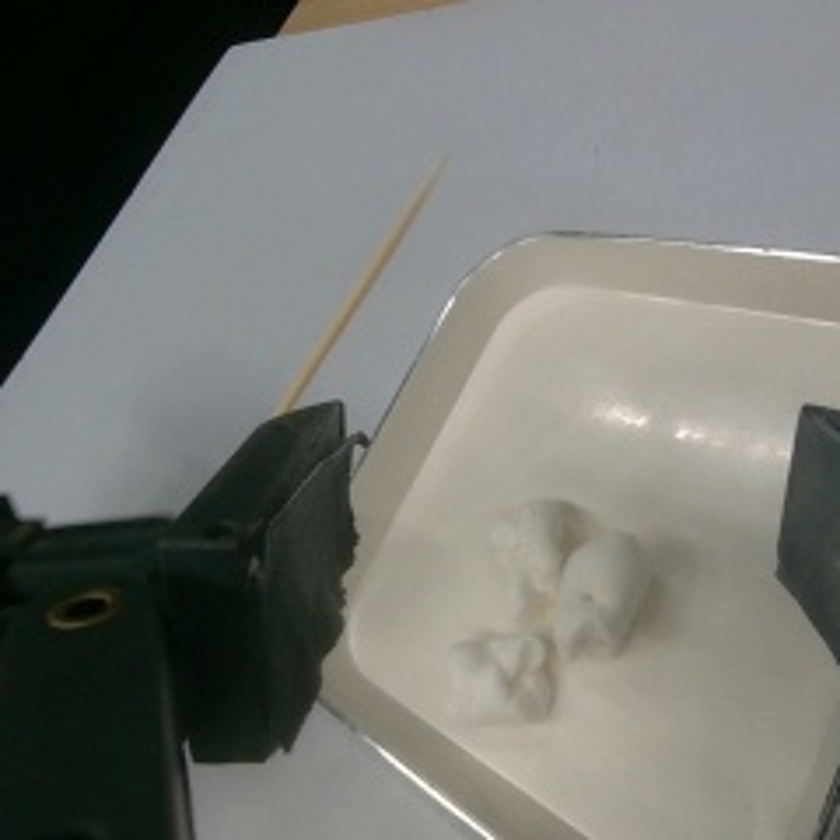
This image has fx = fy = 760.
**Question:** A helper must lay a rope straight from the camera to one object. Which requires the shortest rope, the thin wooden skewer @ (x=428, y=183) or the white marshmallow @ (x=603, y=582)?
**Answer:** The white marshmallow.

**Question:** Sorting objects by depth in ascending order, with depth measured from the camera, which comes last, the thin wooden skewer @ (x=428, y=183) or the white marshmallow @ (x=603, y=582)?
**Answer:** The thin wooden skewer.

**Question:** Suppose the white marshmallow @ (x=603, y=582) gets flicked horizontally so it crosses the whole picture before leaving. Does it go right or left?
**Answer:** Left.

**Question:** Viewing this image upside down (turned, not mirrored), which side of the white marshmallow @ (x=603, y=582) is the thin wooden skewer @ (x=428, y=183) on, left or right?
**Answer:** Right.

